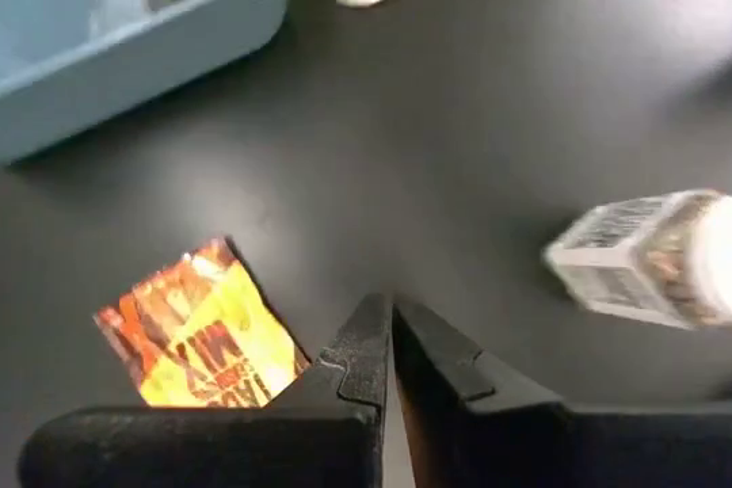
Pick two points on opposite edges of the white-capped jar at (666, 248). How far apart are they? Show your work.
Physical size ≈ 5.3 cm
Endpoints: (666, 194), (666, 326)
Size in pixels = 326 - 194 = 132 px
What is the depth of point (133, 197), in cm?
22.8
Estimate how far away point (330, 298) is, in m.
0.232
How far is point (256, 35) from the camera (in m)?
0.209
